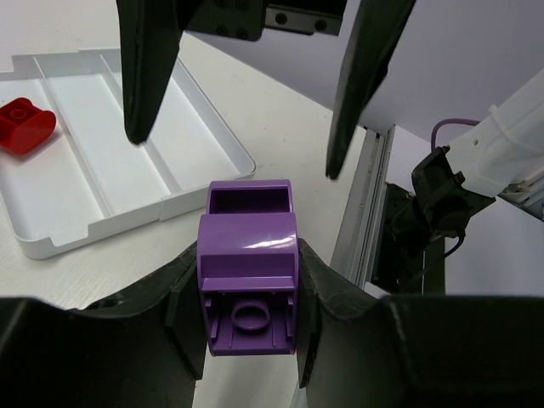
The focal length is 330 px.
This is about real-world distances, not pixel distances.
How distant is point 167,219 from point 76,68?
10.43 inches

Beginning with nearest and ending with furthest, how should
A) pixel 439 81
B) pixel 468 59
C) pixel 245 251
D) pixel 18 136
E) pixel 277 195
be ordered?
pixel 245 251 → pixel 277 195 → pixel 18 136 → pixel 468 59 → pixel 439 81

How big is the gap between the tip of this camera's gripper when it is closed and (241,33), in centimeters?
10.8

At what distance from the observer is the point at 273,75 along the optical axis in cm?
67.3

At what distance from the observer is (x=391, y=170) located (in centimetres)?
58.8

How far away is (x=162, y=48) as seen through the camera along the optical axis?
137 mm

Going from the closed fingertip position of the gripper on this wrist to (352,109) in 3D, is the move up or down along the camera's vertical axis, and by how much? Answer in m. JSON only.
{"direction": "up", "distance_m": 0.052}

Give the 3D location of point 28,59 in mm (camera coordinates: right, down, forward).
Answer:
(-299, -186, 416)

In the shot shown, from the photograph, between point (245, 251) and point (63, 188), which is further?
point (63, 188)

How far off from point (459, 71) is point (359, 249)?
14.88 inches

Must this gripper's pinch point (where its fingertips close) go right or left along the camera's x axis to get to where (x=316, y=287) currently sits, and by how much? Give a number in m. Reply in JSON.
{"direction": "right", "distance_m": 0.019}

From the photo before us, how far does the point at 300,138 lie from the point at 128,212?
12.61 inches

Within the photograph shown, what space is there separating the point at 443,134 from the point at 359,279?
404 mm

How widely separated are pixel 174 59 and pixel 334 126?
0.081m

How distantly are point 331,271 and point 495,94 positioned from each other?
0.656 m

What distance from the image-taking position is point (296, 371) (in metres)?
0.339

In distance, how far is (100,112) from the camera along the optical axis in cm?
44.2

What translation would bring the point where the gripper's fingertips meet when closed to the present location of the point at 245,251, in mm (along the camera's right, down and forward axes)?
(-1, -3, -45)

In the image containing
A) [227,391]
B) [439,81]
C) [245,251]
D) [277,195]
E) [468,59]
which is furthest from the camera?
[439,81]

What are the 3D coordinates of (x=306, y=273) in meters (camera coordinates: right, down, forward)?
(0.012, 0.020, 0.099)

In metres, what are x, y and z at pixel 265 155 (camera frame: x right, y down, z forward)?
(0.000, -0.079, 0.508)

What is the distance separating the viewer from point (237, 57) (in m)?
0.668

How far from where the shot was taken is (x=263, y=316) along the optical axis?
0.117 m

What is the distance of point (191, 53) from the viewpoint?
1.955ft

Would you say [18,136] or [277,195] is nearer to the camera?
[277,195]

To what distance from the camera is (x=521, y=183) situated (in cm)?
65.0

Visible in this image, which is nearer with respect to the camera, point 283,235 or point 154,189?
point 283,235
